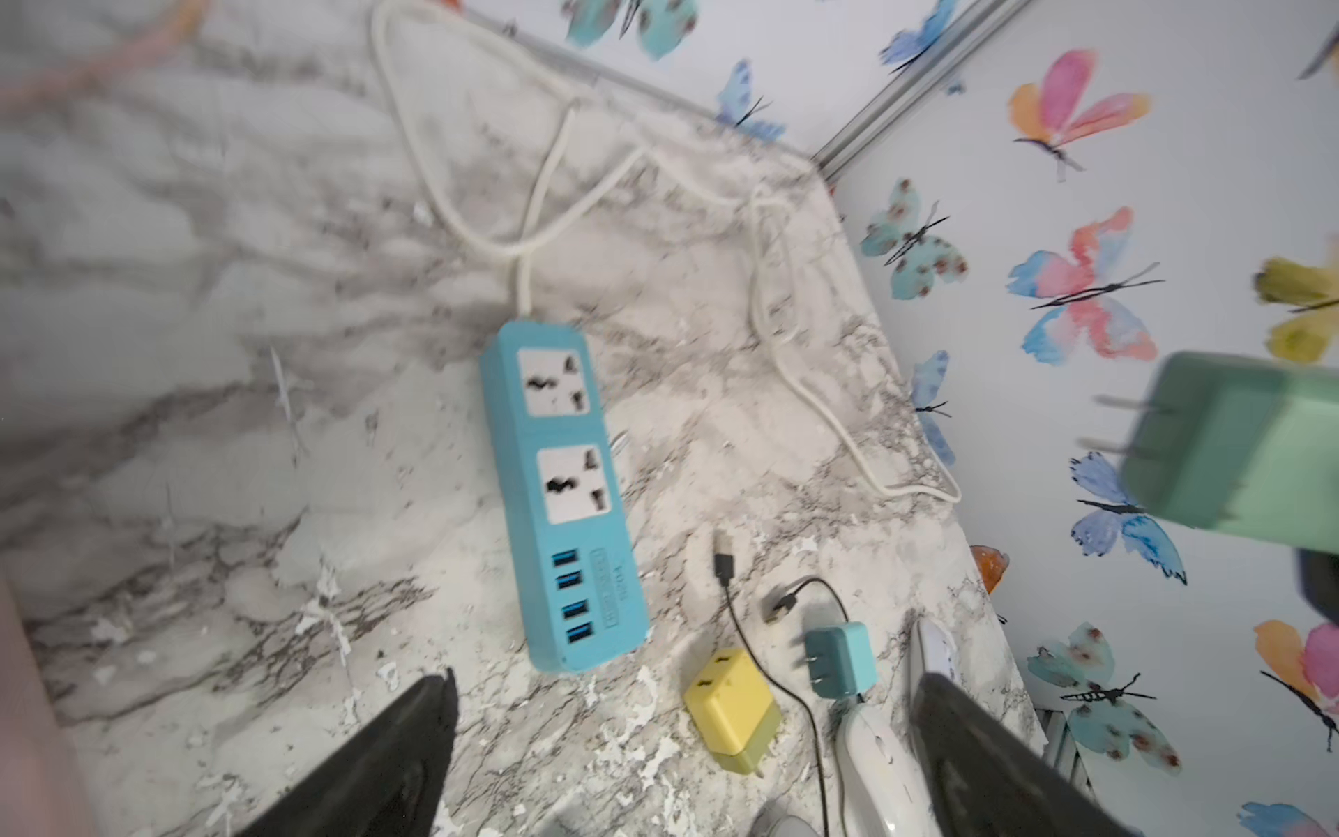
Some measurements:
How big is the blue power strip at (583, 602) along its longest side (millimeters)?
160 mm.
